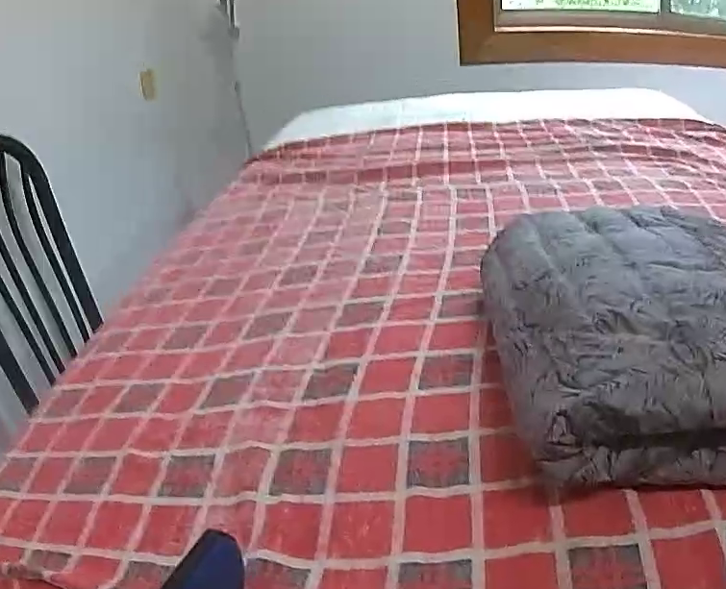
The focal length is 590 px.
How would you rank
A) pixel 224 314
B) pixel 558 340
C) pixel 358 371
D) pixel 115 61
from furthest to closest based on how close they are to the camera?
pixel 115 61 > pixel 224 314 > pixel 358 371 > pixel 558 340

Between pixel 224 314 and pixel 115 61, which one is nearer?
pixel 224 314

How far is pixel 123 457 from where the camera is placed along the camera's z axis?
422mm

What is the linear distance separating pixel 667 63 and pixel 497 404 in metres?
2.188

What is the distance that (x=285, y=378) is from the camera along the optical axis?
46.6 cm

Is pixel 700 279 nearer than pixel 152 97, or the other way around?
pixel 700 279

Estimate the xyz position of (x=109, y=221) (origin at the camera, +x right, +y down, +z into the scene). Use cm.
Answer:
(-72.9, -22.2, 156.7)

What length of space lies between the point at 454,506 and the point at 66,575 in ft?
0.876

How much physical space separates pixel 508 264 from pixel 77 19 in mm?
1493

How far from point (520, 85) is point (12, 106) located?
175.2 cm

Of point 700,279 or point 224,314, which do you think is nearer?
point 700,279

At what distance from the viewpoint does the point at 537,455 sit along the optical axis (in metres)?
0.280

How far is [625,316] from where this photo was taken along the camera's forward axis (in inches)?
11.72

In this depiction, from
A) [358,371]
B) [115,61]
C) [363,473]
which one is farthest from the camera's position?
[115,61]

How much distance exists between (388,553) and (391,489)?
0.047 meters

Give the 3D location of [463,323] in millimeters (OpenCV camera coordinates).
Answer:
(82, 24, 480)

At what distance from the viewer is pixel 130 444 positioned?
43.4 cm

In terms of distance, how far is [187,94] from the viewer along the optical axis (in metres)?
1.982

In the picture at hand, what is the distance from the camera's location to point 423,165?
0.925 metres

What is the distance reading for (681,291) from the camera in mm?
307

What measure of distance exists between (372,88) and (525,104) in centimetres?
101.1

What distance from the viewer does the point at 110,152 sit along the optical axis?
157.1cm

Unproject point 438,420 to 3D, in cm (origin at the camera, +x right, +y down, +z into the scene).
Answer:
(4.9, 8.3, 37.9)
